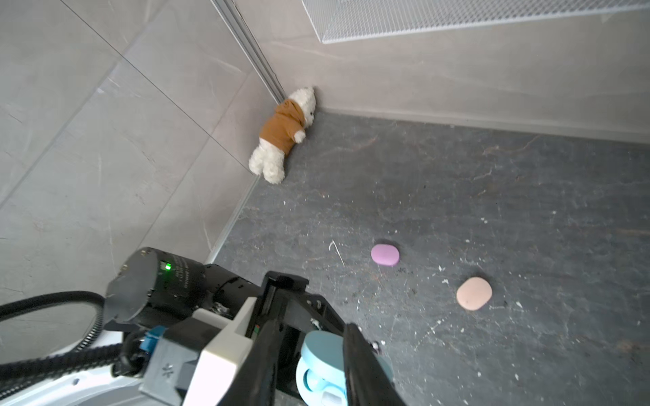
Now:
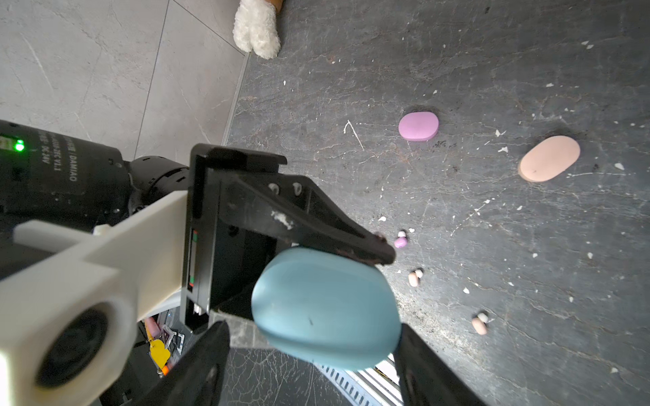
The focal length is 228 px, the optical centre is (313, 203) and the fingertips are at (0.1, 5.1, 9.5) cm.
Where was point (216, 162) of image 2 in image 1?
[278, 283]
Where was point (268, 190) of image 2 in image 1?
[307, 304]
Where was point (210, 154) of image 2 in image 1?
[277, 279]
